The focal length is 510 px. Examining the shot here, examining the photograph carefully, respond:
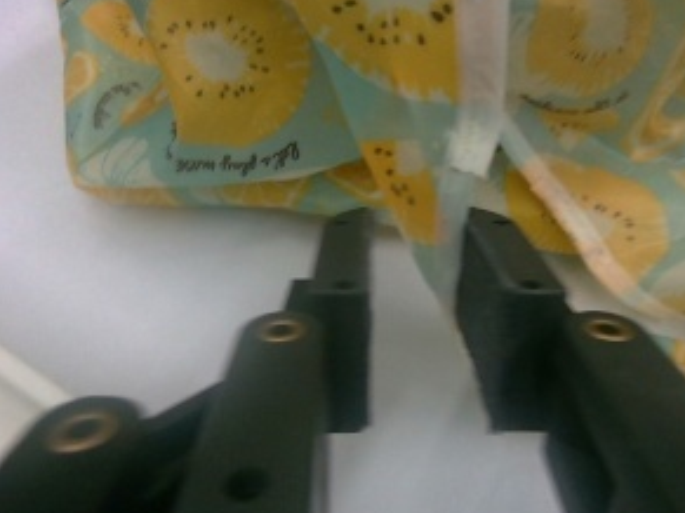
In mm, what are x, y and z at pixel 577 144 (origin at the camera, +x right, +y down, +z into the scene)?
(84, -40, 177)

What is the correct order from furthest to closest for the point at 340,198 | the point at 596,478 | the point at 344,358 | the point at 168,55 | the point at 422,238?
the point at 340,198 → the point at 168,55 → the point at 422,238 → the point at 344,358 → the point at 596,478

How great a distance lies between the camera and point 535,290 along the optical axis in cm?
8.0

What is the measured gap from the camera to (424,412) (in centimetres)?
15.1

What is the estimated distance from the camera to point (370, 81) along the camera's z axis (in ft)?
0.33

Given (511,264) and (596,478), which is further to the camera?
(511,264)

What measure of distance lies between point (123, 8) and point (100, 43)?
0.02 meters

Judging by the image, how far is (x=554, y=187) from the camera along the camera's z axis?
0.17 m

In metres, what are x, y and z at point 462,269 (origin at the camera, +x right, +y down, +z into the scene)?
(0.026, 0.003, 0.108)

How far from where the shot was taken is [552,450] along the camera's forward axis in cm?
7.9

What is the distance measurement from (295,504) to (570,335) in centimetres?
4.8

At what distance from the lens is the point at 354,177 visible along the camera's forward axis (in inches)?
6.56

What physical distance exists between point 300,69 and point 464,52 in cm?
6.8

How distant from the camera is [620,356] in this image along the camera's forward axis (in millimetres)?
69

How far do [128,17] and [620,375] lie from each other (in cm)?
22.7

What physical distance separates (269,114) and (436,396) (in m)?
0.10

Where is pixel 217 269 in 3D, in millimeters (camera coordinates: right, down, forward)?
(-44, 5, 185)

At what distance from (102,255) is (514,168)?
0.15 m

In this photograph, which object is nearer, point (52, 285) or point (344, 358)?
point (344, 358)

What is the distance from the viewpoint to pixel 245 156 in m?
0.16

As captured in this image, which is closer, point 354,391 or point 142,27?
point 354,391

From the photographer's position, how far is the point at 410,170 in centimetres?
10.2

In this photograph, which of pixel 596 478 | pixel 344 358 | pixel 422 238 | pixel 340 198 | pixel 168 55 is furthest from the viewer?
pixel 340 198
